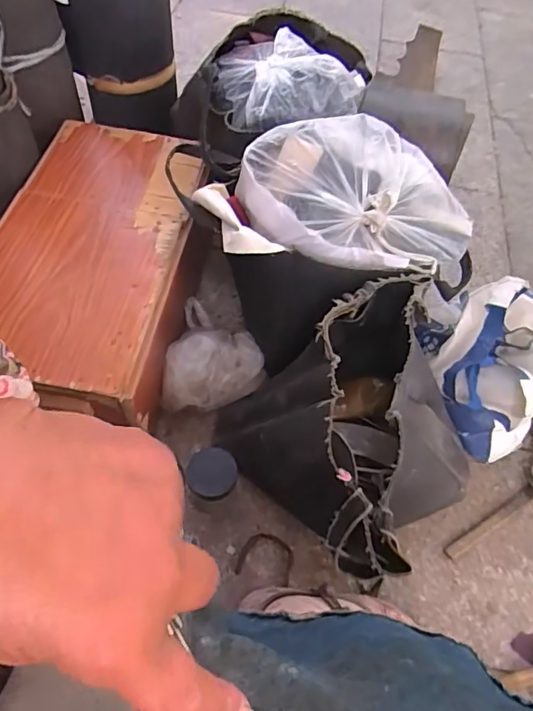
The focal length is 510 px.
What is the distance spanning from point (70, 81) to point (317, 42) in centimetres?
42.5

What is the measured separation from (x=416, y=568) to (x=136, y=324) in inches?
18.98

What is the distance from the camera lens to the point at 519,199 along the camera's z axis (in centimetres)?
104.5

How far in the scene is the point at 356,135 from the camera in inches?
24.85

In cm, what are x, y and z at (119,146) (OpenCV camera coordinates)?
(-23.3, -33.2, 78.8)

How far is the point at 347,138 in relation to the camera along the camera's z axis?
2.063 ft

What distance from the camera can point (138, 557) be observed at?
0.17m

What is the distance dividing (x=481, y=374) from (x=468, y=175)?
1.914 ft

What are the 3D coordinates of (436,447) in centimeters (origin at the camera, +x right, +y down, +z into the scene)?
(20.6, 11.1, 61.8)

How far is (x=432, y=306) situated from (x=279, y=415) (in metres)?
0.32

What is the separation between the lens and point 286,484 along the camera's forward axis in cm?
59.6

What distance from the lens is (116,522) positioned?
6.75 inches

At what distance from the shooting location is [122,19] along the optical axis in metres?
0.79

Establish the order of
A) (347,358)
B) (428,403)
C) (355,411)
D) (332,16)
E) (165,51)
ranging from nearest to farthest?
(428,403) < (355,411) < (347,358) < (165,51) < (332,16)

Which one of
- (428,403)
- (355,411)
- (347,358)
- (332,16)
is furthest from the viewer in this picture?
(332,16)

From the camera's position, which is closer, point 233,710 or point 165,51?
point 233,710

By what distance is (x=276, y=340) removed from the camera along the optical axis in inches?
29.27

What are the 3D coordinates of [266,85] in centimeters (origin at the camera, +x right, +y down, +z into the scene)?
(-0.1, -39.0, 71.0)

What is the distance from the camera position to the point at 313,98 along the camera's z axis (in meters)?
0.71

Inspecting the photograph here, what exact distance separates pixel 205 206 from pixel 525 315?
0.47 metres

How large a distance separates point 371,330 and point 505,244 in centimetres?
46.0

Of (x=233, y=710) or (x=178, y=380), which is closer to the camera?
(x=233, y=710)
